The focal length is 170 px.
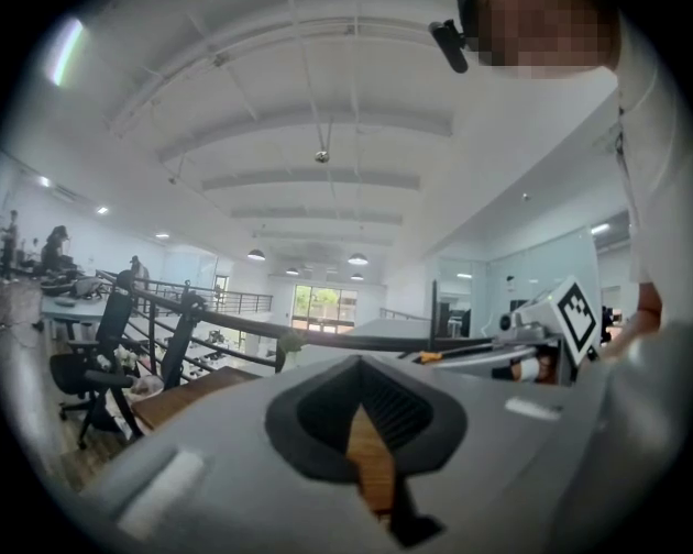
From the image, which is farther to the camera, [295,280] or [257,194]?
[295,280]

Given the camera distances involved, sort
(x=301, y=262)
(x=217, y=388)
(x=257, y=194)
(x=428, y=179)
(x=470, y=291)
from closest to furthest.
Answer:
(x=217, y=388) → (x=428, y=179) → (x=470, y=291) → (x=257, y=194) → (x=301, y=262)

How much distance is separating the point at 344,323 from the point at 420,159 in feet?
17.890

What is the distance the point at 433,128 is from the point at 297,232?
16.465ft

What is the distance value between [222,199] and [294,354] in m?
5.416

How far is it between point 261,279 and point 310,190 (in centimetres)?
440.5

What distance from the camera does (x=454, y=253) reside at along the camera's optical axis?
3361 millimetres

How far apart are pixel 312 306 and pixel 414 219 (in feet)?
15.108

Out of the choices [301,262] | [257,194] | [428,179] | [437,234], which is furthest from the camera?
[301,262]

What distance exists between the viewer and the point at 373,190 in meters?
3.538

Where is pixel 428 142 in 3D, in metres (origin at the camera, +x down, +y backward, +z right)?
(-2.157, -2.037, 1.285)

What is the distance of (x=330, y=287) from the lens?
616.5cm

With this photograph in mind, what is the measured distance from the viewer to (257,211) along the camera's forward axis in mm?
4680

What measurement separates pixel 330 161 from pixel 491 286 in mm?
4445

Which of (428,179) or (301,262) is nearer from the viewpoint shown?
(428,179)

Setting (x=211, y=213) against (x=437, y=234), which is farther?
(x=211, y=213)

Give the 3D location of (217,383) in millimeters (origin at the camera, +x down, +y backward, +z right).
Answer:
(510, -612, -625)

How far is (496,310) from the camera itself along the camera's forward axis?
2.855m

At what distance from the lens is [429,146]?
2.125m

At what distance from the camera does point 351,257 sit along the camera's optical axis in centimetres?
438.2

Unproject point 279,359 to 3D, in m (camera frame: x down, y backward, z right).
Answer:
(0.483, -0.880, -0.389)

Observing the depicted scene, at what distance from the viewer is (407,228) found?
4.020 metres

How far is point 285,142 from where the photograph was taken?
7.771 feet
